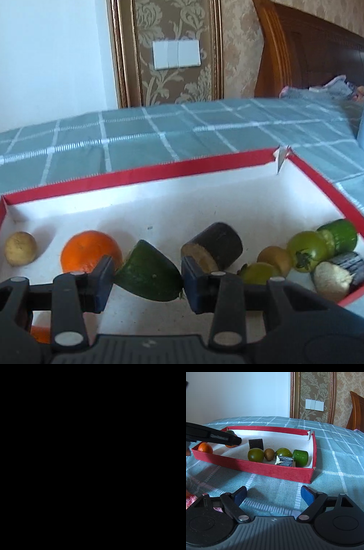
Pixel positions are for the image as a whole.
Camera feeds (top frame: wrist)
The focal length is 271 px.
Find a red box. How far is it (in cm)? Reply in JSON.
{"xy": [120, 178], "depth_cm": 26.8}
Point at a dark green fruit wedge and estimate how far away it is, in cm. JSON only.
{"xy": [147, 273], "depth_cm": 13.0}
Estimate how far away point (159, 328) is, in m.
0.161
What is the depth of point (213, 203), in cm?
26.6
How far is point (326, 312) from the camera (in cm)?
6.2
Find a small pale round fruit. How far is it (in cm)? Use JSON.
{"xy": [21, 248], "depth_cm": 20.0}
